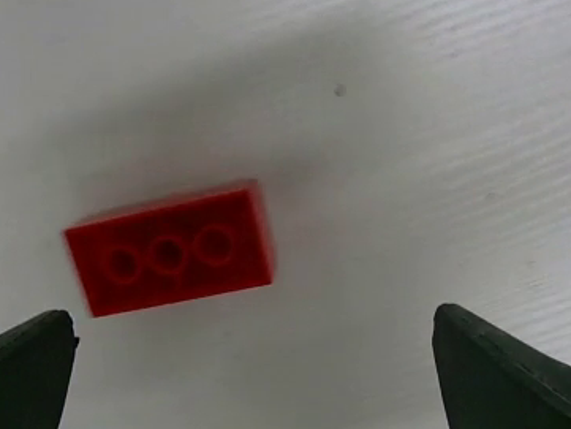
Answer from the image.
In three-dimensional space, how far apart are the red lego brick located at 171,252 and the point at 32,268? ~2.6 in
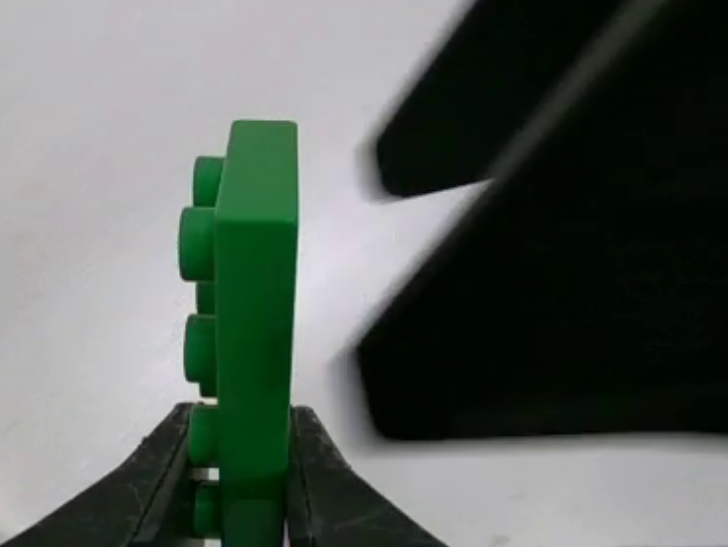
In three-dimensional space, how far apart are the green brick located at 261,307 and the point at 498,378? ~1.4 in
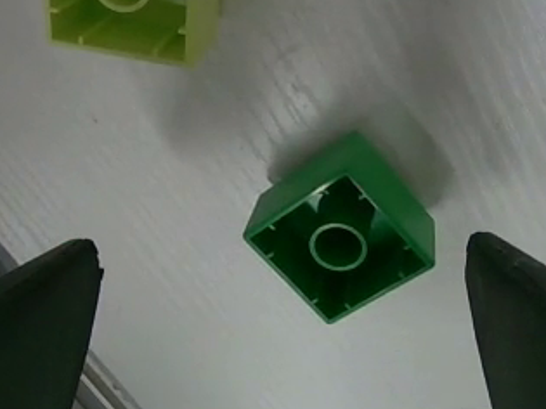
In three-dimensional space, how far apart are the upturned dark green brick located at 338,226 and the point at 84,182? ~3.0 in
